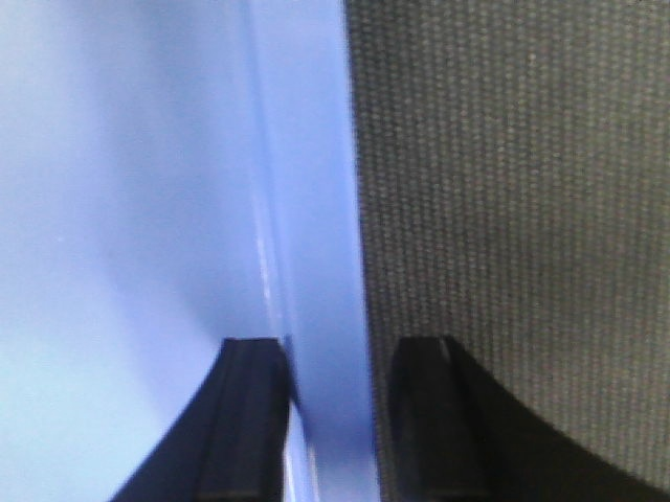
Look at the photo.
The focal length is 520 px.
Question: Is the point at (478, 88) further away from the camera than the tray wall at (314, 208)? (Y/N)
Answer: Y

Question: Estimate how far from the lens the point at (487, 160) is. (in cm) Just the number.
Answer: 11.6

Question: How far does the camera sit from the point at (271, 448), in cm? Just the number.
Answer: 7.9

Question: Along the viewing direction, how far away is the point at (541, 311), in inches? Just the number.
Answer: 5.0

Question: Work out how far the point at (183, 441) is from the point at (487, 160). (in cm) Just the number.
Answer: 8.3

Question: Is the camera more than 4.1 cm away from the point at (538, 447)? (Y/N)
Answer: Y

